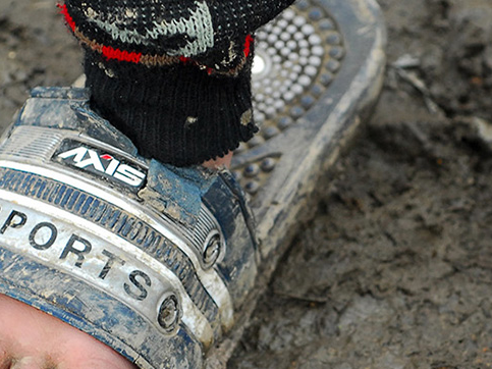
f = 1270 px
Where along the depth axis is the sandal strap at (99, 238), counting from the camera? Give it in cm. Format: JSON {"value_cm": 39.6}
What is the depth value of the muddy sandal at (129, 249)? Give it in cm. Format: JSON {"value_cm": 39.8}
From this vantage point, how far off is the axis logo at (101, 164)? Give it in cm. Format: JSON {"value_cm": 40.8}
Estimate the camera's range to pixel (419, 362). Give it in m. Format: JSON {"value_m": 0.448}
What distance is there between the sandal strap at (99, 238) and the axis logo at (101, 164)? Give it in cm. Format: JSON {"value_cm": 2.7}
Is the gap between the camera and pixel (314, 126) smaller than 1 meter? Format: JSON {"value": true}
